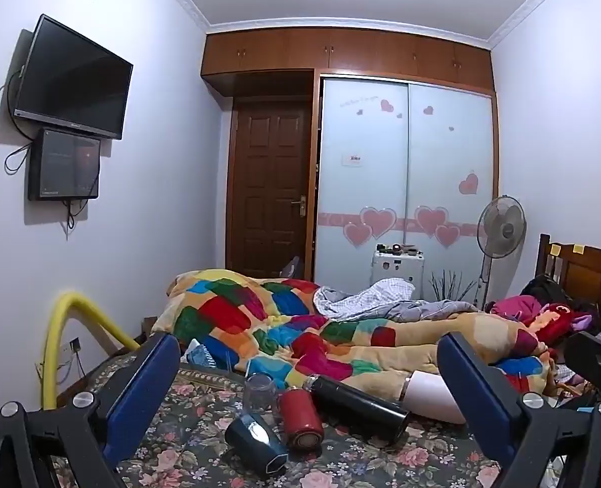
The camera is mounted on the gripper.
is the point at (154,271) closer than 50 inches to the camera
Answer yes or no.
No
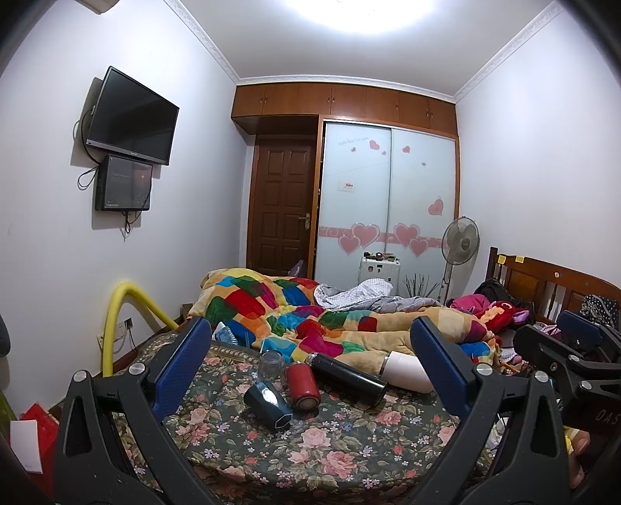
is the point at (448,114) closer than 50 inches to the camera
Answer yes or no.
No
